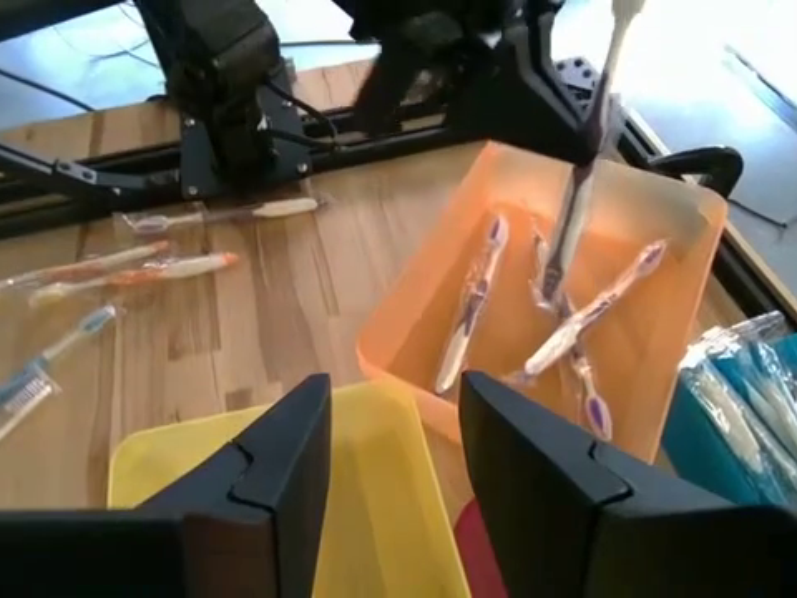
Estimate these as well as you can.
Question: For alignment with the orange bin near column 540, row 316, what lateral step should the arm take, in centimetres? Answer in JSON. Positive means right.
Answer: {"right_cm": 13.6}

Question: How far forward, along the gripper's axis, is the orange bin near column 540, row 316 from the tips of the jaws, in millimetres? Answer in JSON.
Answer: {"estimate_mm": 295}

